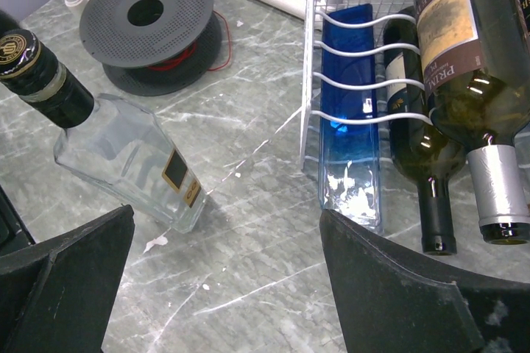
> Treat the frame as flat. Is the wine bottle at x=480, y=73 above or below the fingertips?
above
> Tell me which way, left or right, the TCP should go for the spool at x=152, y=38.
left
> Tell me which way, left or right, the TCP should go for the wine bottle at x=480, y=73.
right
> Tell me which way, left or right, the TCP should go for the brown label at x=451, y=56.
right
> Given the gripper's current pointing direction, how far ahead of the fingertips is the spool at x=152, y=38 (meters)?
0.337 meters
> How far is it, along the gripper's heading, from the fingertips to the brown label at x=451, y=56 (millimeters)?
151 millimeters
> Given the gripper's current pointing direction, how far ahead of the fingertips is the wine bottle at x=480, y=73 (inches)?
5.1 inches
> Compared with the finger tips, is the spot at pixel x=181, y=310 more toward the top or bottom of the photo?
bottom
